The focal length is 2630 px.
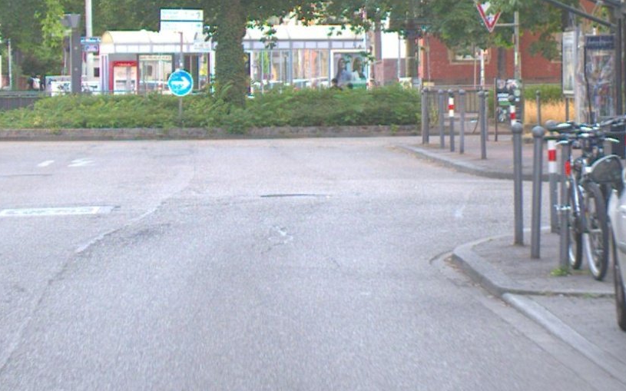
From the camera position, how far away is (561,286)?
59.1 ft

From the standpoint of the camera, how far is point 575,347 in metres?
14.9

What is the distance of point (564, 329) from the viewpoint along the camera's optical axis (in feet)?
51.8

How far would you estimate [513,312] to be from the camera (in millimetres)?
17050

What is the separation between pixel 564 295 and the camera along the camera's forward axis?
57.1ft

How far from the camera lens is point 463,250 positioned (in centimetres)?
2240

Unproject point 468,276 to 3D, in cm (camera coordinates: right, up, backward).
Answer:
(119, -61, -2015)

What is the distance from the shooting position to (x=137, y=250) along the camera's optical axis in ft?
70.4

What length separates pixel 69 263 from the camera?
807 inches

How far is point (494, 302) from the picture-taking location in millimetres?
17665
